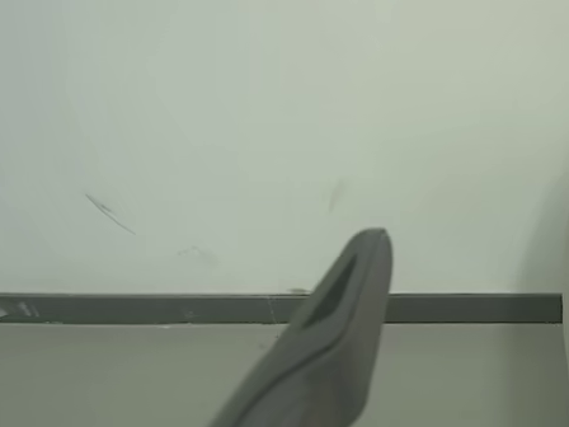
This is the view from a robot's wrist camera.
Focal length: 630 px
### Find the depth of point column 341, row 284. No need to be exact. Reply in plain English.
From the lens, point column 341, row 284 is about 0.09 m away.

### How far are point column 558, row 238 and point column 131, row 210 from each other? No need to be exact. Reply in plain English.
Straight-line distance, point column 558, row 238 to point column 131, row 210: 0.46 m.

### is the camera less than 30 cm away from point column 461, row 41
No

